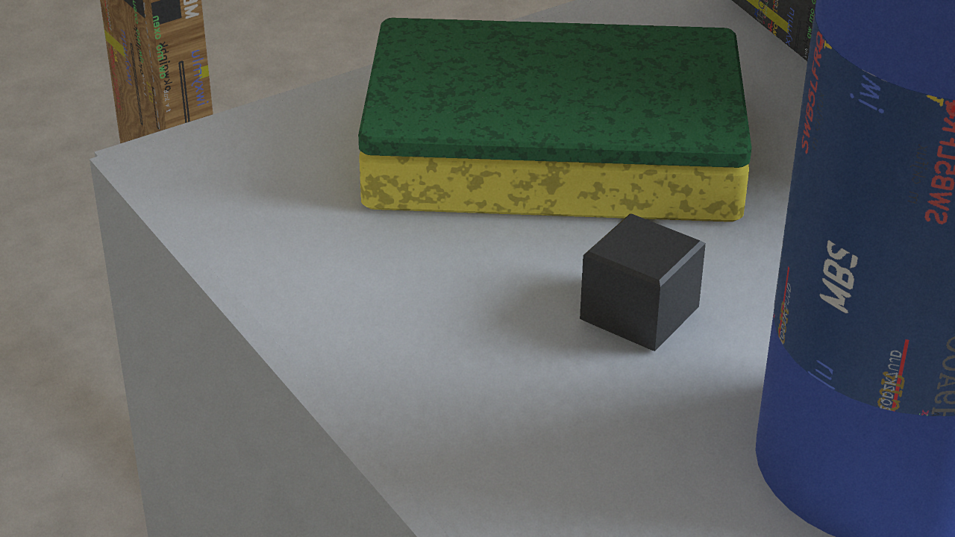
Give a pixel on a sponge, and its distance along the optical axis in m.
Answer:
[555,120], 0.476 m

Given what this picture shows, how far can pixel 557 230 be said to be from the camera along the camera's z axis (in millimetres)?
476

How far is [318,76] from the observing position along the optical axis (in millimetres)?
2965

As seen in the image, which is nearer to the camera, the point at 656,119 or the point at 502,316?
the point at 502,316

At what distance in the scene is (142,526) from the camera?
2096 millimetres

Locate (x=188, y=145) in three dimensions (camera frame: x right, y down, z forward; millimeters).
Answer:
(-86, -37, 511)

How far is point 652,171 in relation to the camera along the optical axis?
469 millimetres

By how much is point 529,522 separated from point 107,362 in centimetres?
203.0

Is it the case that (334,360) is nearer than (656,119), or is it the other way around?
(334,360)

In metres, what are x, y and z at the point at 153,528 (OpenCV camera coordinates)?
(-0.111, 0.089, 0.586)

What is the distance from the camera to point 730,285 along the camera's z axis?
45.7cm

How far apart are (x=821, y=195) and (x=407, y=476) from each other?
0.12m

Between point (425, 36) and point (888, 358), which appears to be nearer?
point (888, 358)

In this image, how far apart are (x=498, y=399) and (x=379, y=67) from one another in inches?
4.92

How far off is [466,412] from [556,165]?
87mm

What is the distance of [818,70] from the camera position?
0.33 metres

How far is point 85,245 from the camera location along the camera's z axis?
2.56 metres

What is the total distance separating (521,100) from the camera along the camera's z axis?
19.06 inches
